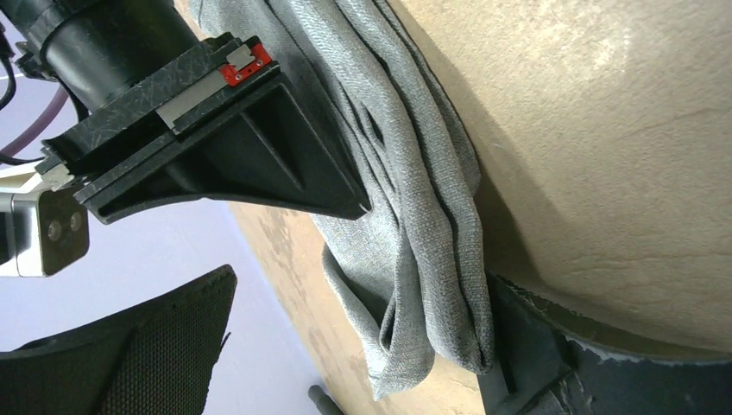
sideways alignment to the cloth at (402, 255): 2 cm right
